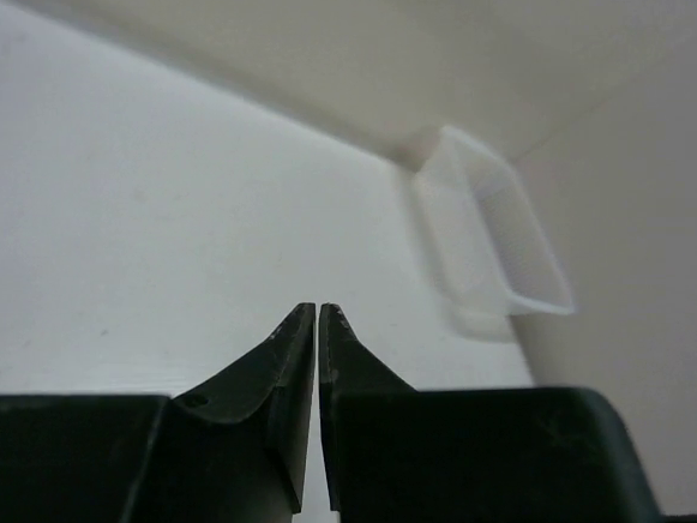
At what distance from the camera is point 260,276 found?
0.524 m

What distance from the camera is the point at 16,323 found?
1.121ft

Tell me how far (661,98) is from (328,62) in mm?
569

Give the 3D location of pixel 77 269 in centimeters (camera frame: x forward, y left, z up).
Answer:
(39.1, 23.3, -0.7)

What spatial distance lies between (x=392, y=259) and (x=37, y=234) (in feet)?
1.536

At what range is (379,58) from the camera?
685 millimetres

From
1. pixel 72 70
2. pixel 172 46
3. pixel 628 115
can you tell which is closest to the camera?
pixel 72 70

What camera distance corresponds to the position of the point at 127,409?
0.107 ft

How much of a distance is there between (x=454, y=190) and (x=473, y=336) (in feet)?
0.803

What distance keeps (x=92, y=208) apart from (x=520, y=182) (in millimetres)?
815

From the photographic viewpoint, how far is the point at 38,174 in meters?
0.407

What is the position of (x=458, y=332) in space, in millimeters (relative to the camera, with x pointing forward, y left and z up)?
(743, -173, -112)

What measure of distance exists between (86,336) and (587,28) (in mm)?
785

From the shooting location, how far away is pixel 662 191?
30.64 inches

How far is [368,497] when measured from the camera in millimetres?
30

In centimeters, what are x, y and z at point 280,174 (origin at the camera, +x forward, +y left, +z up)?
(63.2, 9.3, 11.8)

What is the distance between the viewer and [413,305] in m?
0.696

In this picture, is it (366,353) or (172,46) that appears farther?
(172,46)

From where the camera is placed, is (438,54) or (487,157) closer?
(438,54)

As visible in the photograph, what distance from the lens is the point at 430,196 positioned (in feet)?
2.768

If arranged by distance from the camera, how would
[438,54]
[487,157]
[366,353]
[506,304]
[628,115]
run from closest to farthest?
1. [366,353]
2. [438,54]
3. [506,304]
4. [628,115]
5. [487,157]

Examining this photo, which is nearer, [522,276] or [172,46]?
[172,46]

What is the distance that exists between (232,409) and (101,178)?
452mm
